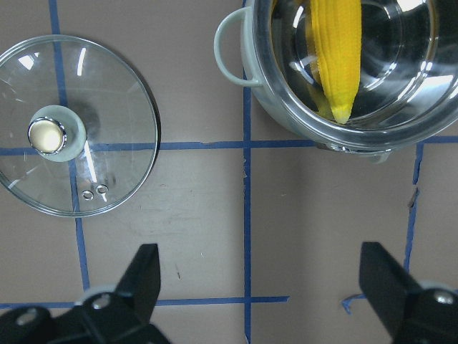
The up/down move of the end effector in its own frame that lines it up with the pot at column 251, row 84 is 9 centimetres up.
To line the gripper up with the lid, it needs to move 21 centimetres to the left.
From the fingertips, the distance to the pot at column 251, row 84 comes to 20 centimetres.
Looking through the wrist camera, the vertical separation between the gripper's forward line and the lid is 3 centimetres up.
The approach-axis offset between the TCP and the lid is 25 centimetres.
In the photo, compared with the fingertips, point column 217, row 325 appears lower.
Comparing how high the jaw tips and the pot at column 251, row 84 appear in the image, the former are lower.
